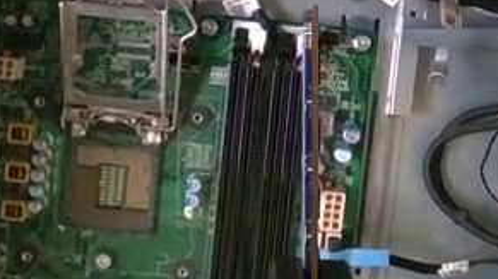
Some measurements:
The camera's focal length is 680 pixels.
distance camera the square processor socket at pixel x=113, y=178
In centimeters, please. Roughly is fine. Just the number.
32

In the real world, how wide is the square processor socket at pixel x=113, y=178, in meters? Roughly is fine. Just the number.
0.04

